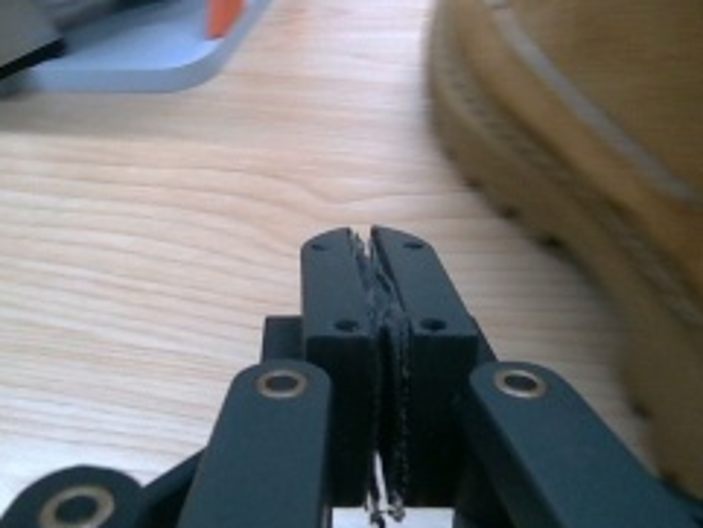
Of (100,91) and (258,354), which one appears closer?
(258,354)

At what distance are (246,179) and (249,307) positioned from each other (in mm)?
66

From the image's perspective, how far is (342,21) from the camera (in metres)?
0.333

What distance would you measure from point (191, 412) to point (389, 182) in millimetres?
109

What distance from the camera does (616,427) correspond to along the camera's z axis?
156 millimetres

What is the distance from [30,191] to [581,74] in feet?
0.673

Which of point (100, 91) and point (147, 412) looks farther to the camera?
point (100, 91)

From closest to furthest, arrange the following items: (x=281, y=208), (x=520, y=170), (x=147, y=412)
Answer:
(x=147, y=412)
(x=520, y=170)
(x=281, y=208)

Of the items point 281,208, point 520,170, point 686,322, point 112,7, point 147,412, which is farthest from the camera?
point 112,7

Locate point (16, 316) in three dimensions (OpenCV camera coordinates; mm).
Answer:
(-108, 17, 196)

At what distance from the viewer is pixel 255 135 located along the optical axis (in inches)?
10.23

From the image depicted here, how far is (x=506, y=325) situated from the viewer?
0.591ft

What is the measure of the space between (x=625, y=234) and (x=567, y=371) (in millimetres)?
38

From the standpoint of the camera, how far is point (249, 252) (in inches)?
8.25

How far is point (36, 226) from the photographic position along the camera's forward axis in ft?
0.753

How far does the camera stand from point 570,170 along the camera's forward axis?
0.554 ft

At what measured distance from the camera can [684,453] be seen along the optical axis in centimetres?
14.2

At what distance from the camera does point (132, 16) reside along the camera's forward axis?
1.137 ft

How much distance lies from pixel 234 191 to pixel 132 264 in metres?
0.047

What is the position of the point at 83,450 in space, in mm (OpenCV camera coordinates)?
(-69, 48, 160)

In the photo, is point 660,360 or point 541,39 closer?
point 660,360

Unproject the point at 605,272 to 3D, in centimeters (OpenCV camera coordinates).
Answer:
(6.5, 0.2, 16.9)

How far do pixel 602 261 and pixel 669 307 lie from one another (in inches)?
0.96
